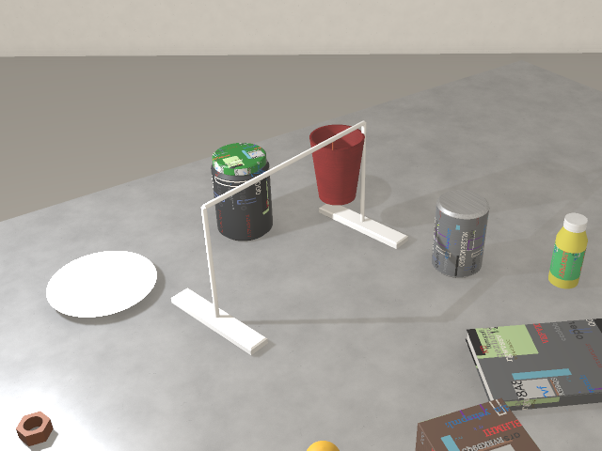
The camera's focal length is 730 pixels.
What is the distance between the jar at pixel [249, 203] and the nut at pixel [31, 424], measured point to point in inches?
Around 17.0 inches, point to point.
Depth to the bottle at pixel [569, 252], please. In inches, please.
38.9 inches.
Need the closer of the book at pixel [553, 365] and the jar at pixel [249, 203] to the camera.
Should be the book.
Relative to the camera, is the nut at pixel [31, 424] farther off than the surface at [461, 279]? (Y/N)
N
